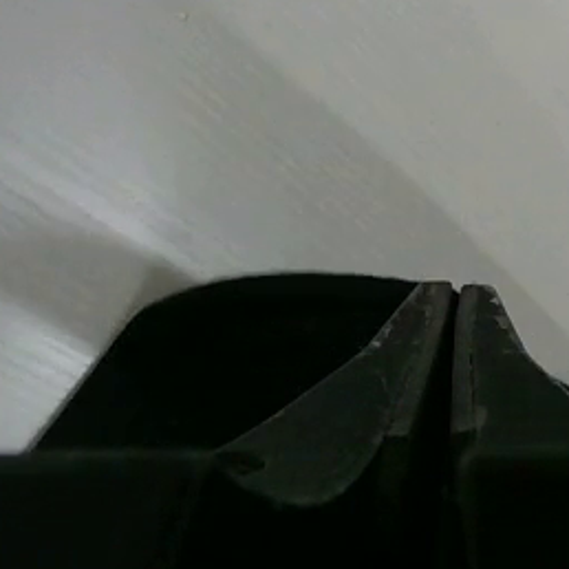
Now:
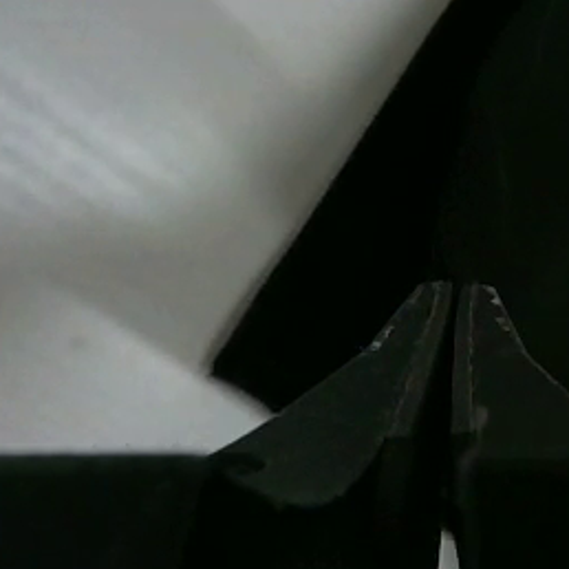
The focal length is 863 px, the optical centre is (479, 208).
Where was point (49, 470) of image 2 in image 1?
on the gripper
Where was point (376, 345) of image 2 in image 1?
on the gripper
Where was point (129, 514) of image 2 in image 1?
on the gripper
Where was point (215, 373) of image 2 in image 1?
moved
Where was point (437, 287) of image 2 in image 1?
on the gripper
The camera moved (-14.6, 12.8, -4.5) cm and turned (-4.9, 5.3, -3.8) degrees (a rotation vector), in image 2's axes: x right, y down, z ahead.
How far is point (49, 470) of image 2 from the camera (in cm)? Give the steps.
Same point in image 1: it moves with the camera, so can't triangulate
Depth by eye ≈ 3.4 cm
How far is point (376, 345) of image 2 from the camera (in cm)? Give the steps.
Same point in image 1: it moves with the camera, so can't triangulate
Depth by eye ≈ 11.0 cm
